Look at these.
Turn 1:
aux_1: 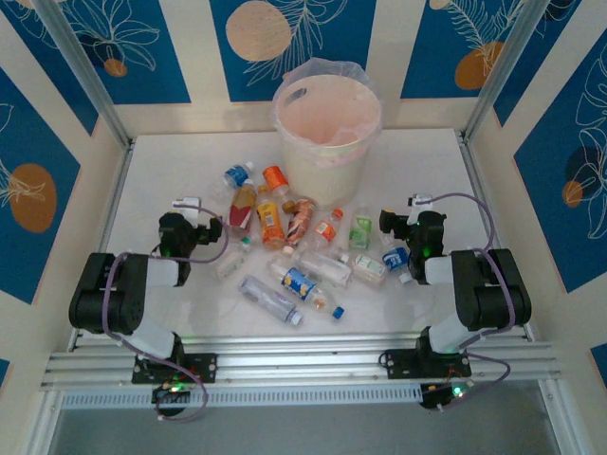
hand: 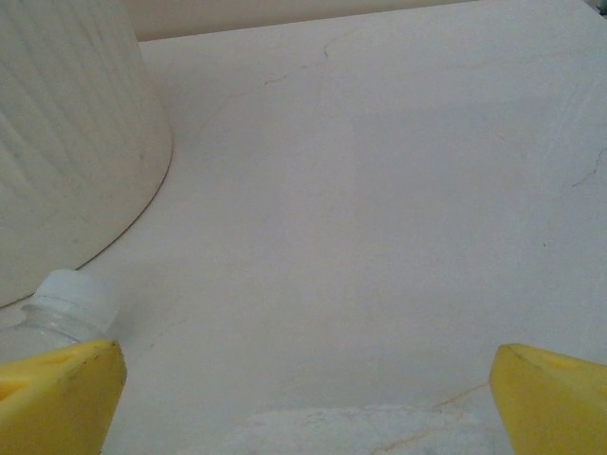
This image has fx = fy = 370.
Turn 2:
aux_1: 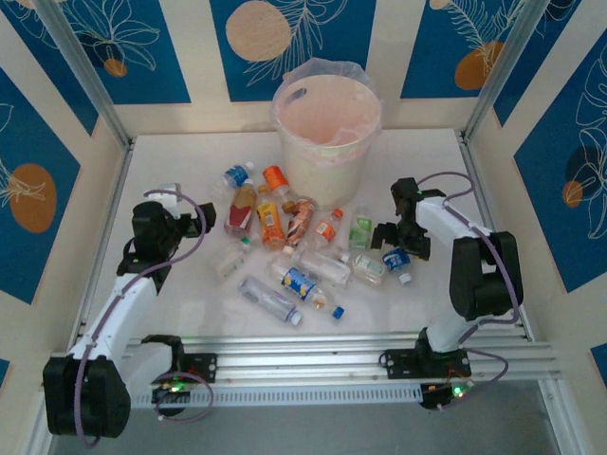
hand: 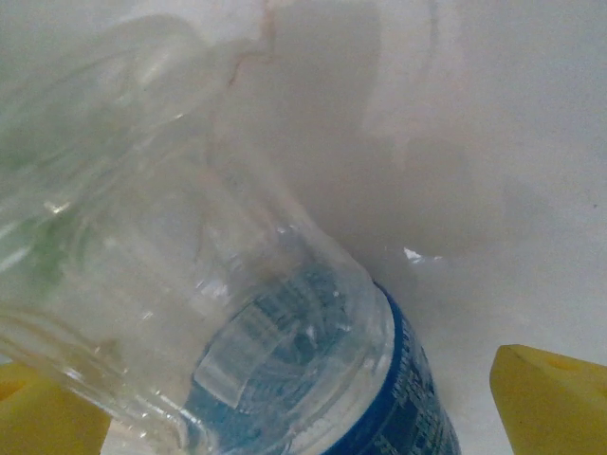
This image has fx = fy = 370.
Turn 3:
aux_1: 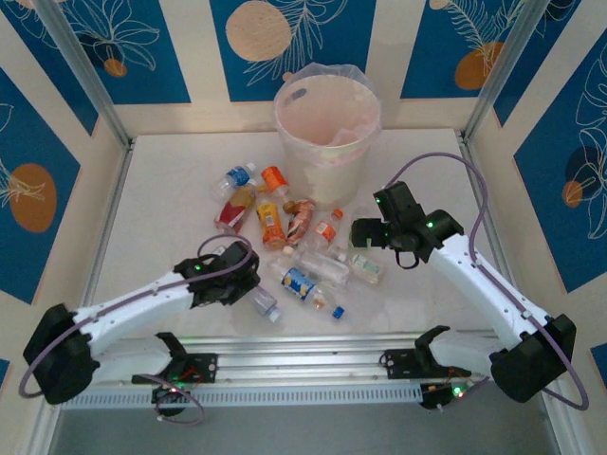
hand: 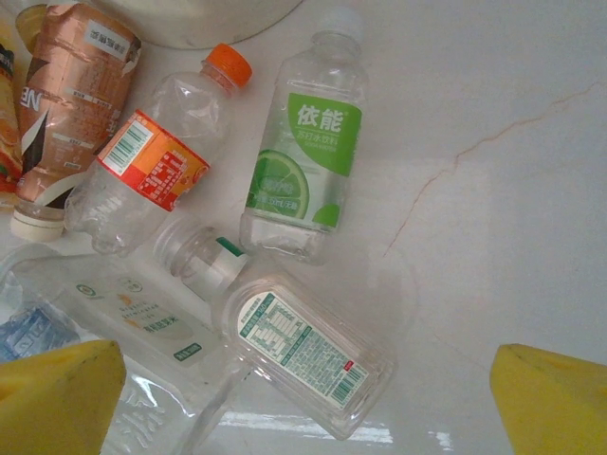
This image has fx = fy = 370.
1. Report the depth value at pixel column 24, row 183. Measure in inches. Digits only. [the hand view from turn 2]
4.3
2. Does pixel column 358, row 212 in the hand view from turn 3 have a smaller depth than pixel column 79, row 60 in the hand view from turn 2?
no
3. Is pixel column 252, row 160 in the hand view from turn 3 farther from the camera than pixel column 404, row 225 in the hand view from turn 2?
yes
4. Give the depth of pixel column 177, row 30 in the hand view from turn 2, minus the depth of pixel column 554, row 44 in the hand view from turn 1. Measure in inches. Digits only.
-8.3
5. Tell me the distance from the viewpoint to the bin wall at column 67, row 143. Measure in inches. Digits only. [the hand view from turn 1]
6.8
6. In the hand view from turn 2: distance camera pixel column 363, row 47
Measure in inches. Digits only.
3.6
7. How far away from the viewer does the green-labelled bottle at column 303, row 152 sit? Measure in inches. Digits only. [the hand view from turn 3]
8.4
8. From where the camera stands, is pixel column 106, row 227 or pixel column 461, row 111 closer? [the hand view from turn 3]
pixel column 106, row 227
